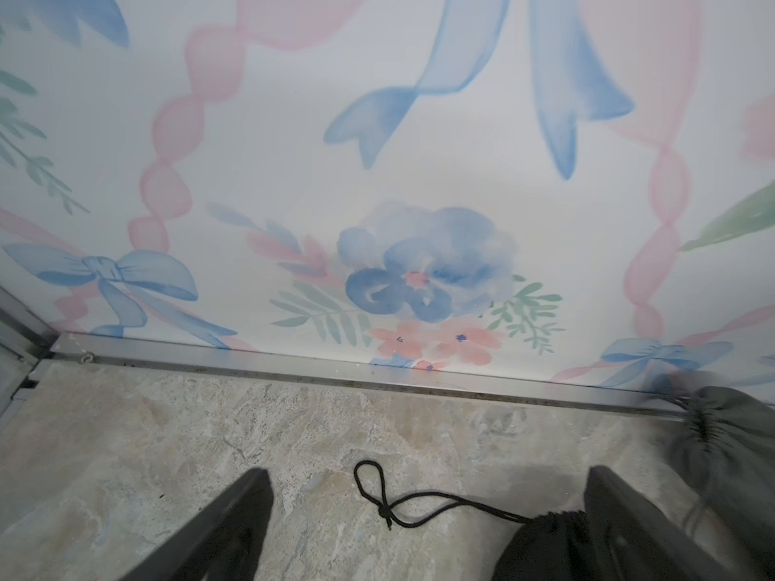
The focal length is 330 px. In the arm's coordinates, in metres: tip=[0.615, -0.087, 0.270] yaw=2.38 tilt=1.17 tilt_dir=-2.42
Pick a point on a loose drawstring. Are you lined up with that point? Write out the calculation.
Loose drawstring: pixel (384, 509)
Where the gripper would land if lowered vertically: (377, 549)
Gap right in the picture ≈ 0.003 m
Gap up in the picture ≈ 0.029 m
Picture right, in the arm's axes = (cos(yaw), sin(yaw)) = (cos(2.38), sin(2.38)) = (-0.724, 0.690)
Picture up, in the arm's axes = (-sin(yaw), cos(yaw)) = (-0.690, -0.724)
Move = gap right × picture right + gap up × picture up = 0.003 × (-0.724, 0.690) + 0.029 × (-0.690, -0.724) = (-0.022, -0.019) m
Target = tip + move = (0.615, -0.087) + (-0.022, -0.019) = (0.593, -0.106) m
Distance to move = √((-0.022)² + (-0.019)²) = 0.029 m
Lined up (within 0.02 m)? 0.029 ≥ 0.02, so no
